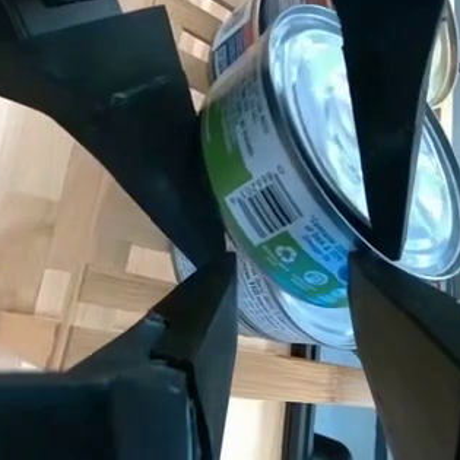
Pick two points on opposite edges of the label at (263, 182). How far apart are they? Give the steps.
Physical span ≈ 6.6 cm
Endpoints: (218, 85), (322, 306)
Apparent span = √((322 − 218)² + (306 − 85)²) = 244 px
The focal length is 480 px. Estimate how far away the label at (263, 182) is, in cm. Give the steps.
Distance from the camera = focal length × physical span / apparent span = 480 × 6.6 / 244 = 13.0 cm
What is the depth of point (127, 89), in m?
0.120
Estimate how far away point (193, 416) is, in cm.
6.4
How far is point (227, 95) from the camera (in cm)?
12.7
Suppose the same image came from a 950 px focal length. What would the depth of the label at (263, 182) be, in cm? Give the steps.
Distance from the camera = focal length × physical span / apparent span = 950 × 6.6 / 244 = 25.7 cm
